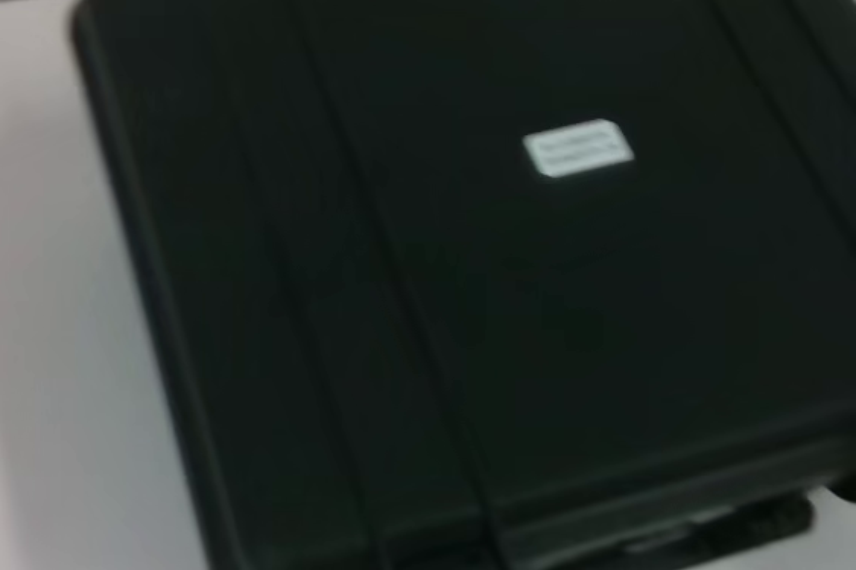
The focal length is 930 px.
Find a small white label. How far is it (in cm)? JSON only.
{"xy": [590, 145], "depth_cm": 27.7}
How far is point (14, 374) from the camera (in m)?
0.348
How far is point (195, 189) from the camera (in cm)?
26.2
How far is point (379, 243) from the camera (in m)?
0.258
